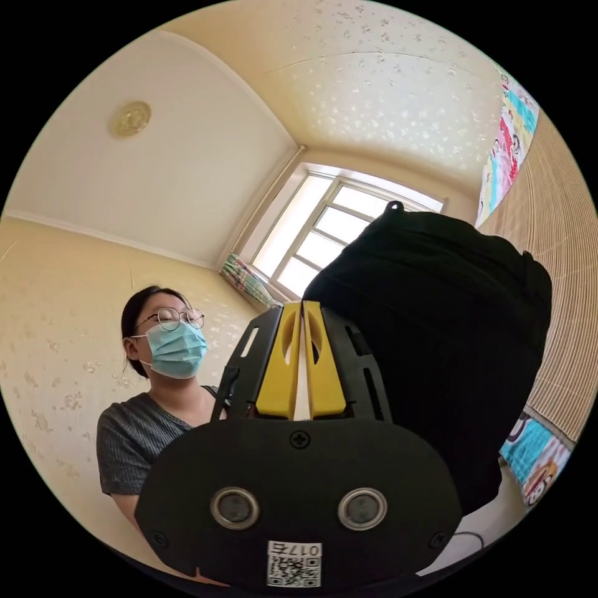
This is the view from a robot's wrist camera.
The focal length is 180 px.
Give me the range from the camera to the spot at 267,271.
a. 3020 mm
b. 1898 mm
a
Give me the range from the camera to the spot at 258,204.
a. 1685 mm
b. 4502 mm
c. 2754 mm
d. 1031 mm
c
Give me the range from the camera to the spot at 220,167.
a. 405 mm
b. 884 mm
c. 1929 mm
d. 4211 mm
c
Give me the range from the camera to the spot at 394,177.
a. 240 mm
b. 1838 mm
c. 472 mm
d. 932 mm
b
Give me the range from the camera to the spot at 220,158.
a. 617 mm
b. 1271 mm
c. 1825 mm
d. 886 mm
c
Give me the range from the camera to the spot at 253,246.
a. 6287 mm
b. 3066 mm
b
